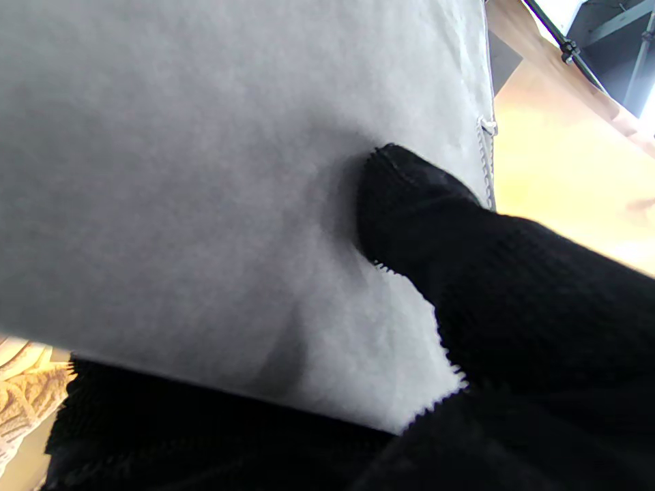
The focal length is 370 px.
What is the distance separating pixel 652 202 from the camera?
3.425ft

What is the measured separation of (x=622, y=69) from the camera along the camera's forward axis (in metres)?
4.30

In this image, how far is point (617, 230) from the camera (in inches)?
38.32

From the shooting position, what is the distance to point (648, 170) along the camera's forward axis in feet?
3.41

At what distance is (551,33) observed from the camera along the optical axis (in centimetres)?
99.8

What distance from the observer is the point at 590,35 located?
179.79 inches

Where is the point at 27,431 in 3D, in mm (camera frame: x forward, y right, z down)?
(398, -352, 219)

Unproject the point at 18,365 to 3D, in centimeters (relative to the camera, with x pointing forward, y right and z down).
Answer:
(41.2, -37.6, 14.6)

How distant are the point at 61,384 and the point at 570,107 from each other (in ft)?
3.77

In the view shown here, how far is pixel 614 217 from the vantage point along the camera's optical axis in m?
0.97

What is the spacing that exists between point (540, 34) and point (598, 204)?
44.1 cm

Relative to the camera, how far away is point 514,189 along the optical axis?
2.769 feet

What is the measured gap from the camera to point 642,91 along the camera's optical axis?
13.045 ft

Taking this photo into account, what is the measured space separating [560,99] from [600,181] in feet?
0.71

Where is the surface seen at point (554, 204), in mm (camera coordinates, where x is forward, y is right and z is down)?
(888, 499, -90)
